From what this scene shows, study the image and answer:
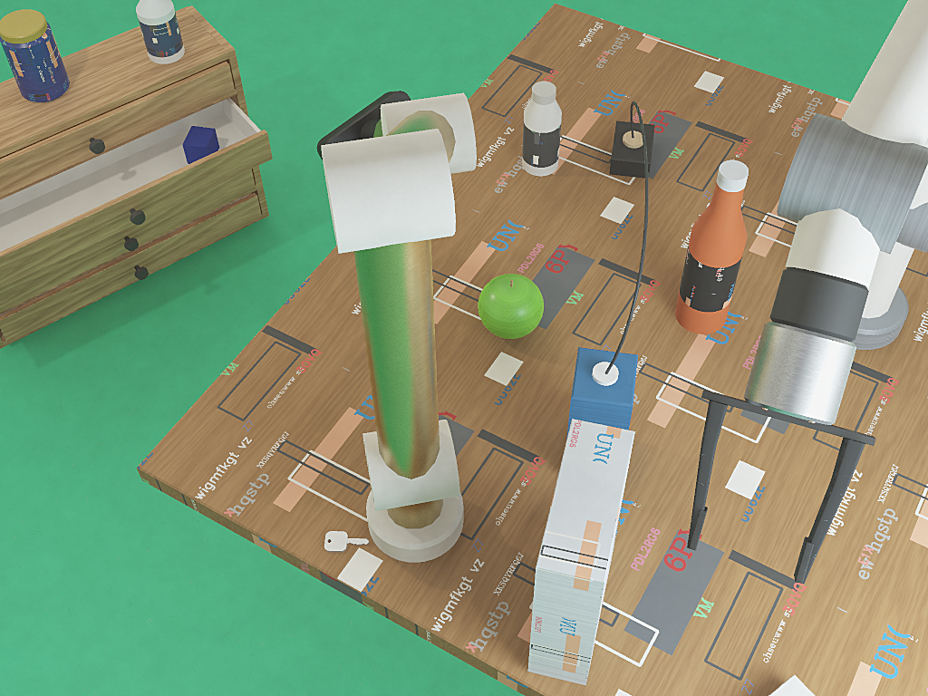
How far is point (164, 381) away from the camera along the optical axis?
86.97 inches

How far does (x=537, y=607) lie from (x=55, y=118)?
56.95 inches

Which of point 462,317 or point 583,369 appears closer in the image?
point 583,369

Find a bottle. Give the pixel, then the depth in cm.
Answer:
(541, 130), 145.0 cm

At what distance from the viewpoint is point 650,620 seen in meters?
1.12

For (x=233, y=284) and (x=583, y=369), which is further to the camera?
(x=233, y=284)

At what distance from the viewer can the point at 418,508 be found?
3.666ft

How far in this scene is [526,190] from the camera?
1494 millimetres

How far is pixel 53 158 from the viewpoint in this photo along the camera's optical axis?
2.04 meters

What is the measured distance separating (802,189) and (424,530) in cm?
52.6

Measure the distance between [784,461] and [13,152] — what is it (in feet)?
5.00

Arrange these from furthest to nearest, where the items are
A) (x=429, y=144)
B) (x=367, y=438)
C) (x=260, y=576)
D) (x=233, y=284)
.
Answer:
1. (x=233, y=284)
2. (x=260, y=576)
3. (x=367, y=438)
4. (x=429, y=144)

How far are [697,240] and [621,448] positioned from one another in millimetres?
342

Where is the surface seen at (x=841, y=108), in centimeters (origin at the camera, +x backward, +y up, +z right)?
(-158.6, 33.1, 52.1)

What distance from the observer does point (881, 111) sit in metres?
0.81

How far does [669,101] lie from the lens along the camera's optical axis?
1.60 metres

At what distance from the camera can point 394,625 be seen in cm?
189.1

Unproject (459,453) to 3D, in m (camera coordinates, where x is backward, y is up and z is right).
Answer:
(-1.244, -0.114, -0.005)

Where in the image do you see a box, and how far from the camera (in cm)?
[578, 550], 93.3 cm
